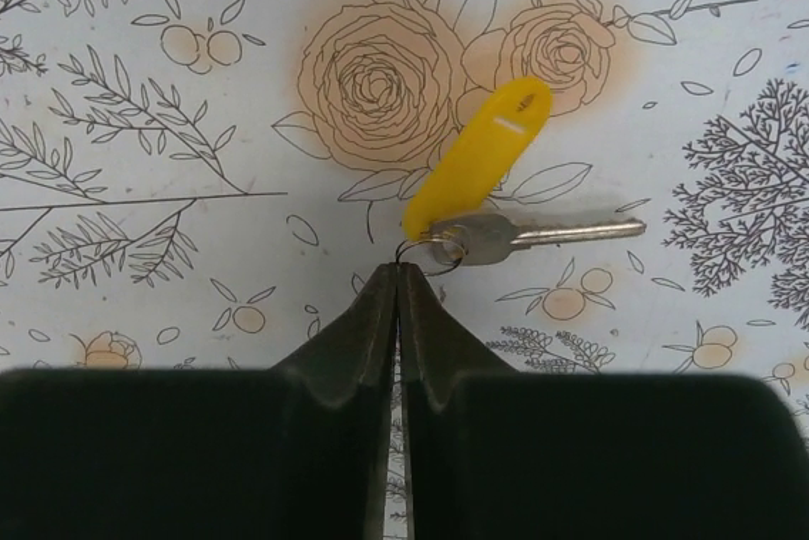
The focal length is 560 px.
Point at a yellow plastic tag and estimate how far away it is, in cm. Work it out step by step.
Pixel: (510, 118)
Endpoints: (415, 239), (540, 80)
Size in pixels = √((540 - 415)² + (239 - 80)²) = 202 px
Actual size ≈ 5.1 cm
Distance = focal length · actual size / size in pixels = 560 · 5.1 / 202 = 14.1 cm
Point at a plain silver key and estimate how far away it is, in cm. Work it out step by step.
Pixel: (482, 237)
Endpoints: (433, 238), (614, 238)
Size in pixels = 614 - 433 = 181 px
Actual size ≈ 4.8 cm
Distance = focal length · actual size / size in pixels = 560 · 4.8 / 181 = 14.9 cm
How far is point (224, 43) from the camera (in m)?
0.131
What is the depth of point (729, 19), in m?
0.125
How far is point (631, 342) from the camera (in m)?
0.160
